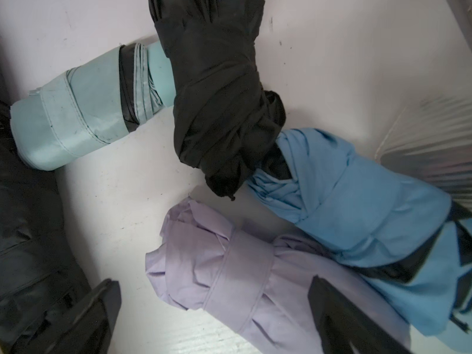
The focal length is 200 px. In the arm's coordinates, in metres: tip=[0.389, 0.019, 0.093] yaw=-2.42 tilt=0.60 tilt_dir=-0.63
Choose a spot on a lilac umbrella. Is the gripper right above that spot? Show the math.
Lilac umbrella: at (213, 275)
Where the gripper would land: (220, 267)
Error right in the picture ≈ -0.005 m
Error up in the picture ≈ -0.005 m
Picture right, in the arm's axes = (cos(yaw), sin(yaw)) = (cos(-2.42), sin(-2.42)) = (-0.751, -0.661)
Picture up, in the arm's axes = (-sin(yaw), cos(yaw)) = (0.661, -0.751)
Move = error right * picture right + error up * picture up = -0.005 * (-0.751, -0.661) + (-0.005) * (0.661, -0.751) = (0.000, 0.007) m
Goal = tip + move = (0.389, 0.019) + (0.000, 0.007) = (0.389, 0.026) m
Length of the move = sqrt(0.000^2 + 0.007^2) = 0.007 m
Lined up (within 0.02 m)? 0.007 < 0.02, so yes
